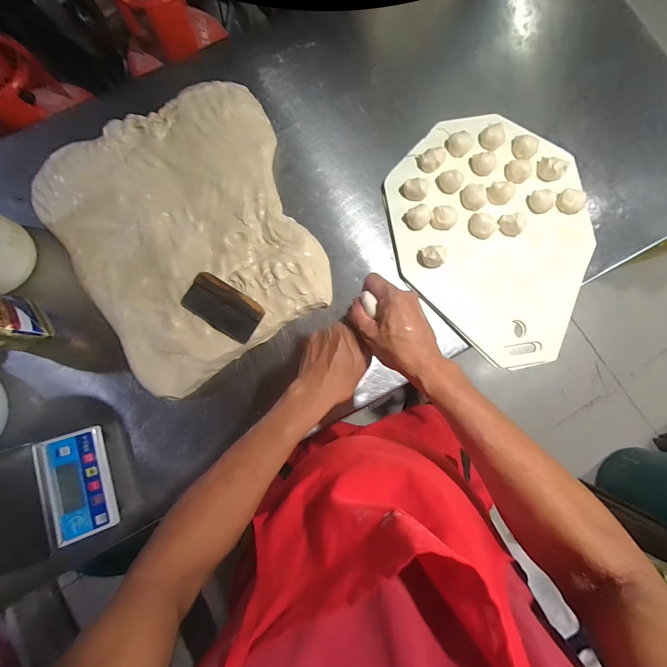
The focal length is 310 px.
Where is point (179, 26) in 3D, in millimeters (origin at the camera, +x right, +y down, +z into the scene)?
(-381, -757, 764)

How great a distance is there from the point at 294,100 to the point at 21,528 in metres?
1.029

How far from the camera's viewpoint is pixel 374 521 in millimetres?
256

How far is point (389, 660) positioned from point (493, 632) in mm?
67

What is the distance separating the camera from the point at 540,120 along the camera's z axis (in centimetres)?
68.6

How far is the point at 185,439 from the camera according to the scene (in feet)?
1.965

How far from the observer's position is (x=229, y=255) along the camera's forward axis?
2.017 ft

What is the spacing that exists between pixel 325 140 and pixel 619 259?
66.2 centimetres

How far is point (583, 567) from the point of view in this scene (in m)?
0.266

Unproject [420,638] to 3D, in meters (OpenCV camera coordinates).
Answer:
(0.058, 0.202, 0.205)

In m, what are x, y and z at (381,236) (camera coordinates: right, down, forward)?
(0.100, -0.200, 0.642)

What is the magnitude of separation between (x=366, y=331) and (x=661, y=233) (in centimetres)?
73.5

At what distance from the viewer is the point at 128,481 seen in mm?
584

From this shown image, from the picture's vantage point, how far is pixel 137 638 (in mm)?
234

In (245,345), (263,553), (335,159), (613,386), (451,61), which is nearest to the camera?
(263,553)

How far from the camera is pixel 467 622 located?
0.190 metres

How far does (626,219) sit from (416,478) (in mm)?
733

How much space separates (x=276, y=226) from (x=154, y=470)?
52.2 centimetres

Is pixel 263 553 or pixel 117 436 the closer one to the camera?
pixel 263 553

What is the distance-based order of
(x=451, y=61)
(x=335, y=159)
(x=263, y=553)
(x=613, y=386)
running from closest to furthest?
(x=263, y=553) → (x=335, y=159) → (x=451, y=61) → (x=613, y=386)

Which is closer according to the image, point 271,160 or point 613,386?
point 271,160

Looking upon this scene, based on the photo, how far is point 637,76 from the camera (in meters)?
0.673

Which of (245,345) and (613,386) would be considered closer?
(245,345)
